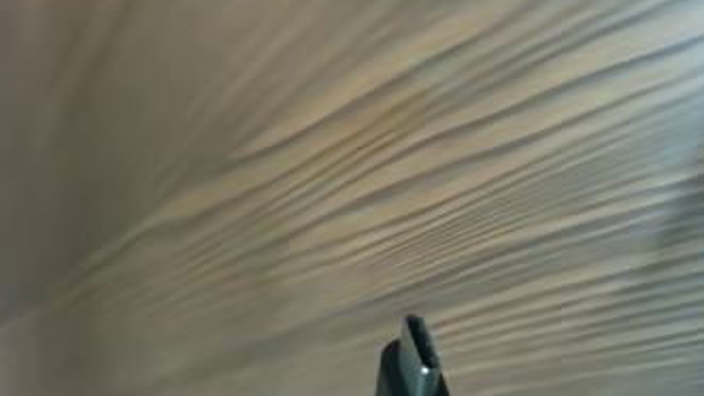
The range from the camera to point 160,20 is 29 cm.
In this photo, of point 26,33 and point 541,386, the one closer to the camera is point 541,386.
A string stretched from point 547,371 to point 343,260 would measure 8 cm.
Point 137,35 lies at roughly 30 cm from the camera.
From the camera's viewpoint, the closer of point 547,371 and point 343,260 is point 547,371.
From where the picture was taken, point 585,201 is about 19 cm away.
